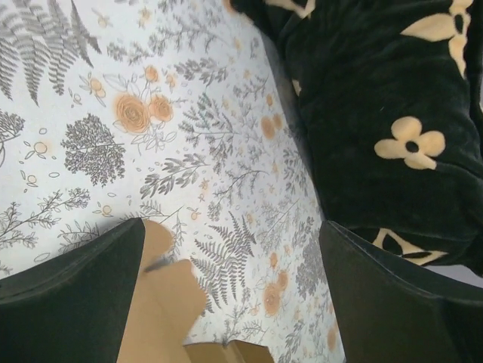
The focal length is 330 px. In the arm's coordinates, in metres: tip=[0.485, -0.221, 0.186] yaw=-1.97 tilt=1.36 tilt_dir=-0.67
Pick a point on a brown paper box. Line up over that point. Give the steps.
Brown paper box: at (168, 300)
Where the gripper would land: (62, 256)
Gap right in the image ≈ 0.111 m
Gap up in the image ≈ -0.030 m
Image right, in the arm's axes = (cos(yaw), sin(yaw)) = (cos(-1.97), sin(-1.97)) = (-0.389, -0.921)
Image up, in the arm's axes = (-sin(yaw), cos(yaw)) = (0.921, -0.389)
Move = gap right × image right + gap up × image up = 0.111 × (-0.389, -0.921) + (-0.030) × (0.921, -0.389) = (-0.071, -0.091) m
Goal = tip + move = (0.485, -0.221) + (-0.071, -0.091) = (0.414, -0.312) m
Length of the move = √((-0.071)² + (-0.091)²) = 0.115 m
Lined up already (within 0.02 m)? 0.115 ≥ 0.02, so no
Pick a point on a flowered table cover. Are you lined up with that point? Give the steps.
Flowered table cover: at (103, 117)
Where the gripper would land: (62, 256)
Gap right in the image ≈ 0.011 m
Gap up in the image ≈ 0.126 m
Image right, in the arm's axes = (cos(yaw), sin(yaw)) = (cos(-1.97), sin(-1.97)) = (-0.389, -0.921)
Image up, in the arm's axes = (-sin(yaw), cos(yaw)) = (0.921, -0.389)
Move = gap right × image right + gap up × image up = 0.011 × (-0.389, -0.921) + 0.126 × (0.921, -0.389) = (0.112, -0.059) m
Goal = tip + move = (0.485, -0.221) + (0.112, -0.059) = (0.597, -0.280) m
Length of the move = √(0.112² + (-0.059)²) = 0.127 m
Lined up (within 0.02 m)? 0.127 ≥ 0.02, so no
